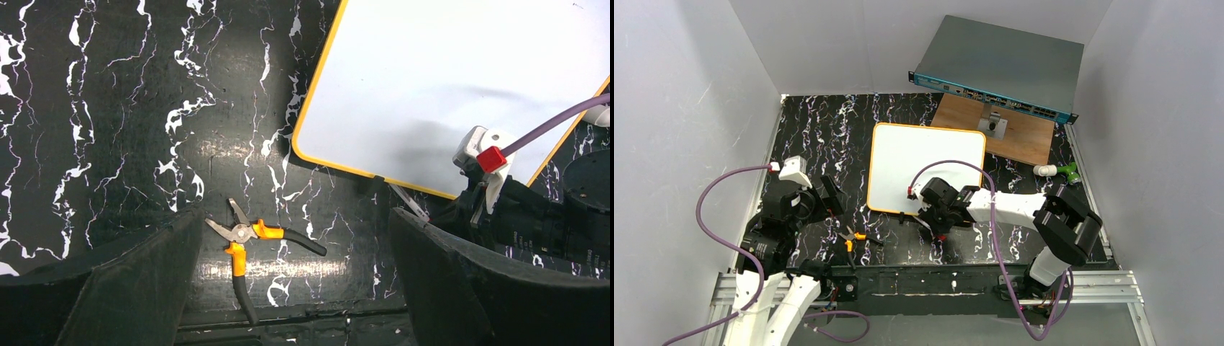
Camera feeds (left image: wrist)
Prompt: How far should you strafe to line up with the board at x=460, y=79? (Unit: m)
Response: 0.182m right.

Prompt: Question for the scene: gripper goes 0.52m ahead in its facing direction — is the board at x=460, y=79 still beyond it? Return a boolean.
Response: False

